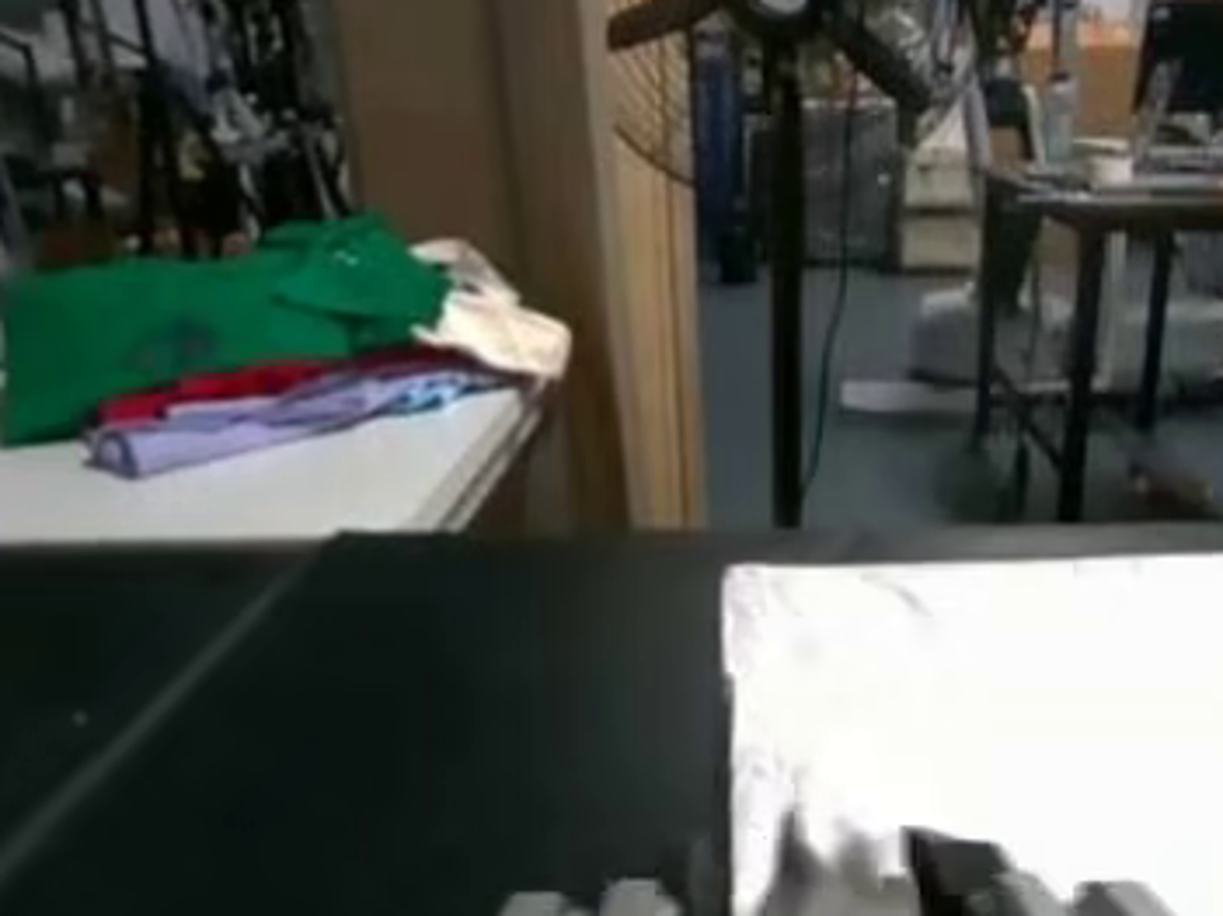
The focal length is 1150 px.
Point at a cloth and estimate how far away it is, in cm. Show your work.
Position in the image: (120, 329)
Opposite edges: (7, 364), (448, 276)
Size in the image = sqrt((448 - 7)^2 + (364 - 276)^2) = 450 px
Physical size: about 28.7 cm
Distance from the camera = focal length * physical size / size in the image = 1150 * 28.7 / 450 = 73.3 cm
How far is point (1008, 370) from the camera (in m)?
3.658
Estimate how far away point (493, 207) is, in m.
1.370
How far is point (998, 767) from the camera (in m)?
0.344
